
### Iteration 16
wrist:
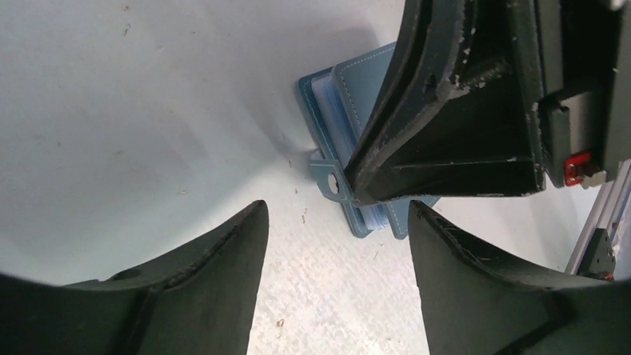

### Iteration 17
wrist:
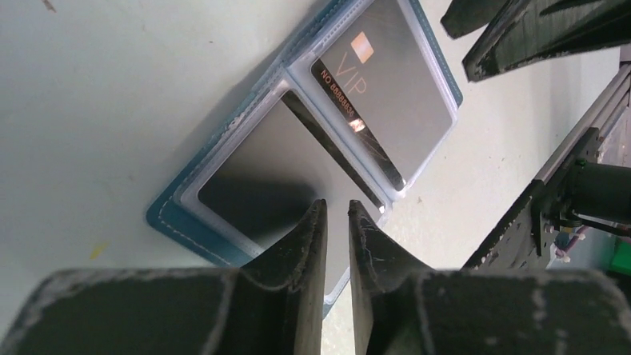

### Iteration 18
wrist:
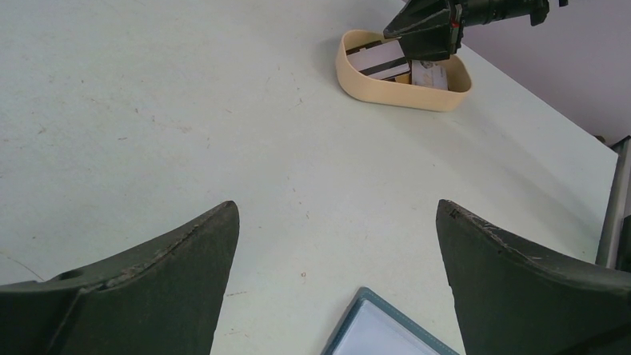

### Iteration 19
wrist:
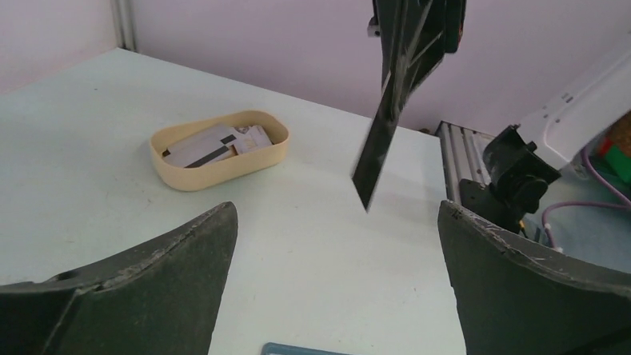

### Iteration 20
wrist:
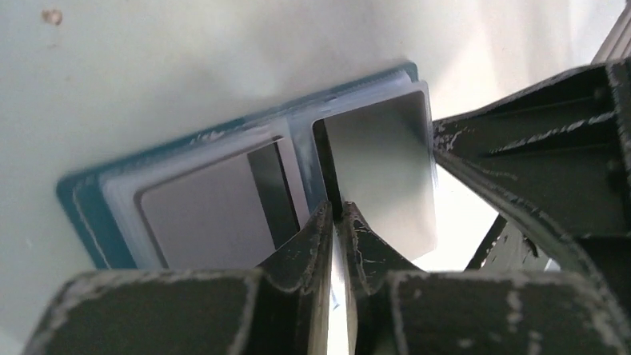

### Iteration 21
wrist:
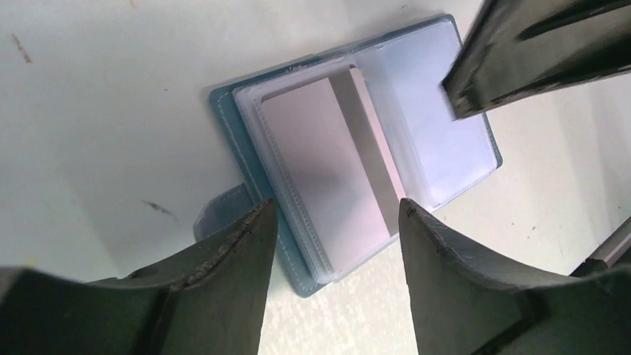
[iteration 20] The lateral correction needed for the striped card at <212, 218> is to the left.
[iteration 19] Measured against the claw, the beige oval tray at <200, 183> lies left.
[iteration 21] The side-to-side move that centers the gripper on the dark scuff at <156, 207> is 7.2 cm left.
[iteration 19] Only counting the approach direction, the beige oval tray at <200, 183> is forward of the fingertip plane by 18.4 cm.
